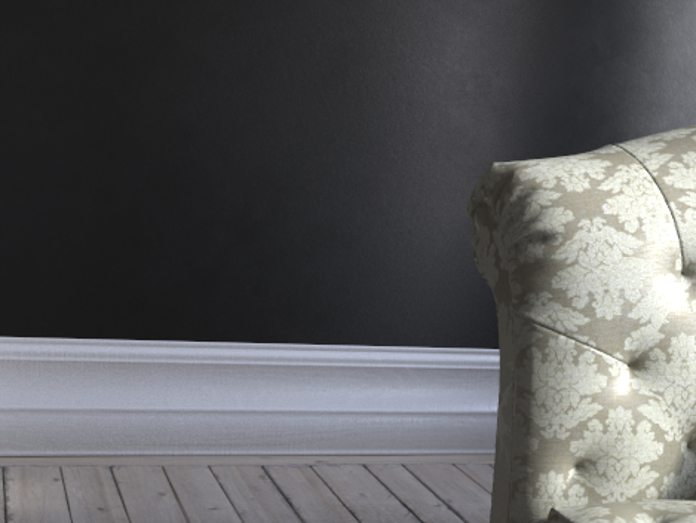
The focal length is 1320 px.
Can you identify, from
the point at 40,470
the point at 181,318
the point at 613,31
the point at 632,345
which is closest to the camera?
the point at 632,345

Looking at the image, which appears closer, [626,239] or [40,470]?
[626,239]

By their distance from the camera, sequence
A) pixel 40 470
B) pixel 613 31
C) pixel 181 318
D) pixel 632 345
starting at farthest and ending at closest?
pixel 613 31 → pixel 181 318 → pixel 40 470 → pixel 632 345

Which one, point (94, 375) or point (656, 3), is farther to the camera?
point (656, 3)

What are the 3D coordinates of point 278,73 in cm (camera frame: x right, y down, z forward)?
(-20, -53, 379)

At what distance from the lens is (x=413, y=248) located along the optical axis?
3954 millimetres

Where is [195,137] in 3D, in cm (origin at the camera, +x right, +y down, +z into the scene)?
(-43, -35, 375)

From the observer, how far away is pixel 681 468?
83.3 inches

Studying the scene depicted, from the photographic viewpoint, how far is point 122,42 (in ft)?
12.0

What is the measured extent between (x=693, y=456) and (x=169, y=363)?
1970mm

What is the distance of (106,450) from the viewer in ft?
12.3

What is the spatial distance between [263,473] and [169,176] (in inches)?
34.3

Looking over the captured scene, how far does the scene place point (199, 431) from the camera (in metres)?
3.81

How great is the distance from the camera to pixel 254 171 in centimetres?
380

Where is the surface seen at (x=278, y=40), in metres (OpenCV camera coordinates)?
(-0.20, -0.62, 3.77)

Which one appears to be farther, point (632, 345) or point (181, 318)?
point (181, 318)

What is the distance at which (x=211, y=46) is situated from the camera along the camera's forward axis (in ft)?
12.2

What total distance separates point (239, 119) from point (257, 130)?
6 cm

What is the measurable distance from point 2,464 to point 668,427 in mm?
2109

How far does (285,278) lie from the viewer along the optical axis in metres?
3.86

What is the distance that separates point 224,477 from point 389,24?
1380 millimetres

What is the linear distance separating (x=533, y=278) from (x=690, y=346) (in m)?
0.28

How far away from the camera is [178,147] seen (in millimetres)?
3738
